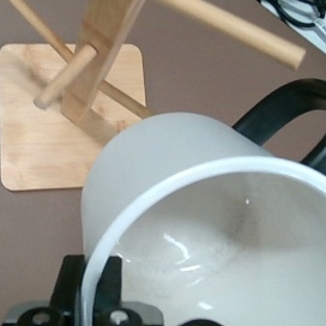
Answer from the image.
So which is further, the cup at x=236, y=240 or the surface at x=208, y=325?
It would be the cup at x=236, y=240.
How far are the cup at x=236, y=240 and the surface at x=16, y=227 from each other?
Around 31 centimeters.
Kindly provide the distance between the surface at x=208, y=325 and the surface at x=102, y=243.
It comes to 4 centimeters.
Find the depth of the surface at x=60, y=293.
Somewhere near 14 centimeters.
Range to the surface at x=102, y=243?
Its depth is about 14 centimeters.
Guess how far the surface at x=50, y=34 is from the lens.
Looks like 36 centimeters.
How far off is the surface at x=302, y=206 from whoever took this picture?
Somewhere near 19 centimeters.
